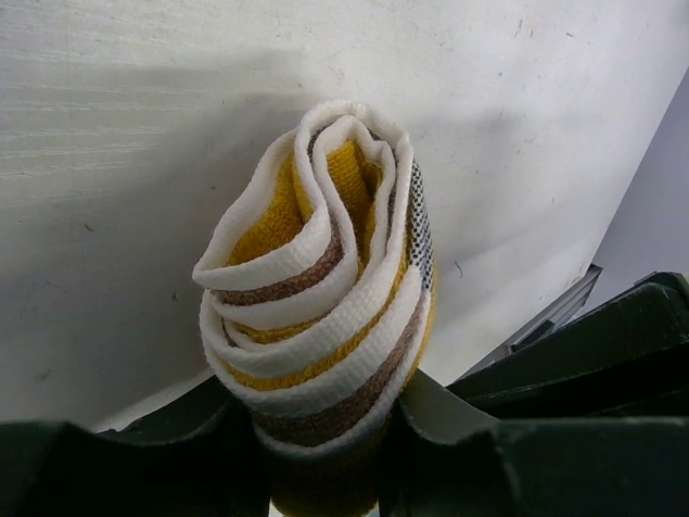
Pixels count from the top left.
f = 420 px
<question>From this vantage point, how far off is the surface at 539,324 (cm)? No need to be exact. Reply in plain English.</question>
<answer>Looks like 51 cm.</answer>
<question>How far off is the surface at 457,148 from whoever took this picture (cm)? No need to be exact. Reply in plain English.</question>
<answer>Maybe 20 cm.</answer>
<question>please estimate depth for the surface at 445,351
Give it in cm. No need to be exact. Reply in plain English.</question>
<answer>Looks like 31 cm.</answer>
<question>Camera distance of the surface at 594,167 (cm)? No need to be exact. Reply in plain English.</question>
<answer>Estimated at 38 cm.</answer>
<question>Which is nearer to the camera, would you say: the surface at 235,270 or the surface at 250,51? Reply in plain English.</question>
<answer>the surface at 235,270</answer>
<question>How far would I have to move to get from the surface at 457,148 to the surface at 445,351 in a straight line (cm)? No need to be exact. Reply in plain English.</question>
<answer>It's about 17 cm.</answer>
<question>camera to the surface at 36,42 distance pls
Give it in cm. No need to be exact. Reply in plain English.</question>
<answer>That's 8 cm.</answer>
